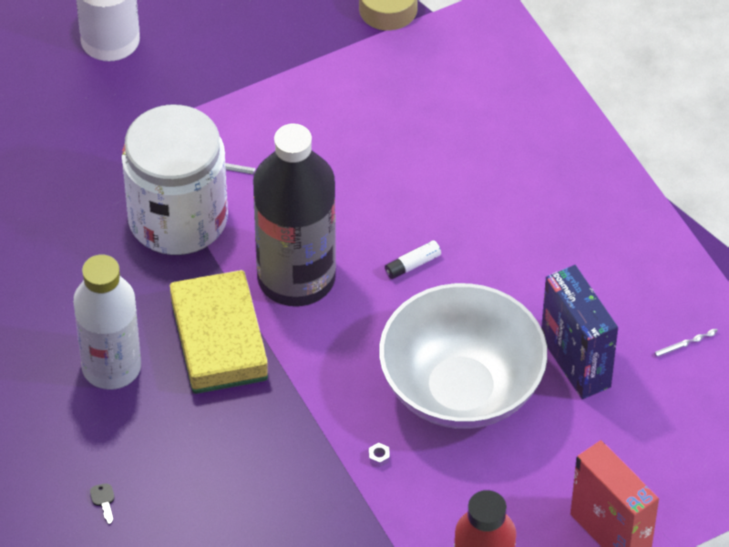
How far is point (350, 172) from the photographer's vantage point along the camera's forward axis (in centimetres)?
277.0

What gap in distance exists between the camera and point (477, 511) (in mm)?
2405

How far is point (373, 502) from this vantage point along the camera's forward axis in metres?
2.565

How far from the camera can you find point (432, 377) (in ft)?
8.643

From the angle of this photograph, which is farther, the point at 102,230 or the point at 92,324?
the point at 102,230

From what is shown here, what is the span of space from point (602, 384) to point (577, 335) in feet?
0.222

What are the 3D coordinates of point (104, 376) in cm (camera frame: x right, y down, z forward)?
(-22.0, 8.7, 261.8)

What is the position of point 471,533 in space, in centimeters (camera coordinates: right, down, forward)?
(8.4, 20.3, 242.0)

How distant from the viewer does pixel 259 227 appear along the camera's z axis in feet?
8.593

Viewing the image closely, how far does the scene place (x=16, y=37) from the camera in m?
2.863

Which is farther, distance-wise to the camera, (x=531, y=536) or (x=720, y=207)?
(x=720, y=207)

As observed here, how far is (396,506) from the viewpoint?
8.410 ft

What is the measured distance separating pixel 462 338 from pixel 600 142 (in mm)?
257

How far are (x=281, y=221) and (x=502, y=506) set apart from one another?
337 mm

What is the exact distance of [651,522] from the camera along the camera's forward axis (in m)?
2.487

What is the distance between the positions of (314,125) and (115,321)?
34.1 centimetres

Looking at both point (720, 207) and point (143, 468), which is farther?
point (720, 207)
